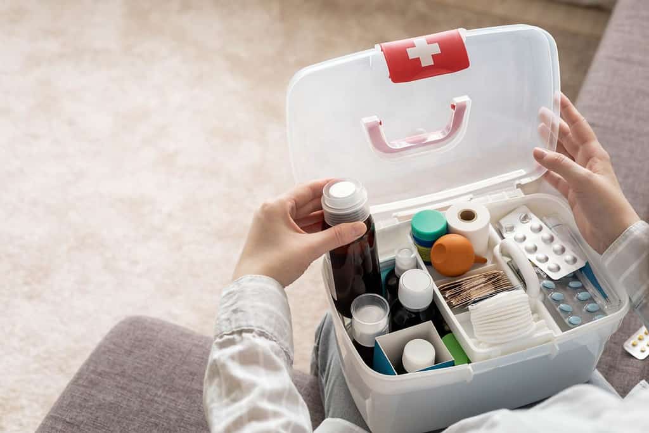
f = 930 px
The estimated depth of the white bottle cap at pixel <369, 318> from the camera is 90.8 cm.
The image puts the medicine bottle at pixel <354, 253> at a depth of 92.2 cm.
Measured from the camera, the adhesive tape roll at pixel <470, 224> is 95.8 cm away.
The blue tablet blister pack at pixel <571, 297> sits 94.2 cm from the camera.
